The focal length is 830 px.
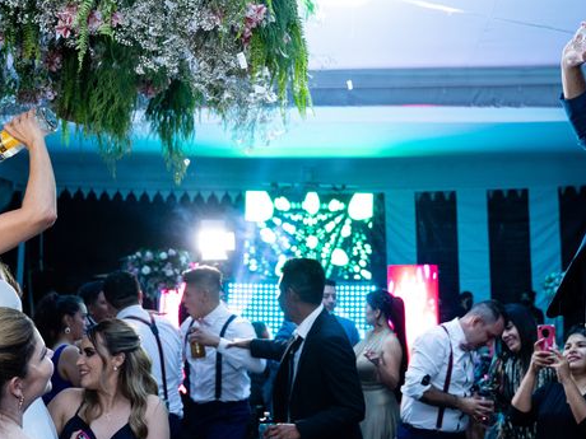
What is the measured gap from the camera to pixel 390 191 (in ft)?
36.9

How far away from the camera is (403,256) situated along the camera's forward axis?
11.1 meters

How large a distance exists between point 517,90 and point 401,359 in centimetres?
188

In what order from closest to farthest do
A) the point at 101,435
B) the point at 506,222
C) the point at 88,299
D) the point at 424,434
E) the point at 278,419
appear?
the point at 101,435, the point at 278,419, the point at 424,434, the point at 88,299, the point at 506,222

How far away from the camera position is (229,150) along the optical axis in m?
10.4

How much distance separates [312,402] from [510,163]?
7.69m

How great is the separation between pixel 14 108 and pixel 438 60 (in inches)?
144

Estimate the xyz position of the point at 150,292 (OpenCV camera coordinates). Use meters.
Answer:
(-1.65, 0.84, 9.68)

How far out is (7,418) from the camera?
1867mm

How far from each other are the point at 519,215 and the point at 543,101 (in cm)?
587

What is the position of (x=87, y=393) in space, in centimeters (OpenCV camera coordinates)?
(-84, 72, 342)

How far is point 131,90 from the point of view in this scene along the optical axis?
2075mm

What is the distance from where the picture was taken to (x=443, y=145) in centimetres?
1007

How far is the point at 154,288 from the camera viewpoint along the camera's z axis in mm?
9676

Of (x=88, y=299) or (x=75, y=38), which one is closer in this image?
(x=75, y=38)

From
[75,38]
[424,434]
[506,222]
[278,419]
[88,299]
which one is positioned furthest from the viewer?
[506,222]

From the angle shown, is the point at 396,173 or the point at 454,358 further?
the point at 396,173

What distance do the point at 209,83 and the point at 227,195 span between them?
30.5ft

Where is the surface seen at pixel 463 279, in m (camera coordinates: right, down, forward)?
(2.23, 0.78, 10.96)

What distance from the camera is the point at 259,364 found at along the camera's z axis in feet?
18.7

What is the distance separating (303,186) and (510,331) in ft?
21.4

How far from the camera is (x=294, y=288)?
163 inches

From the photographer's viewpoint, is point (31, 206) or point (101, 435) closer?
point (31, 206)
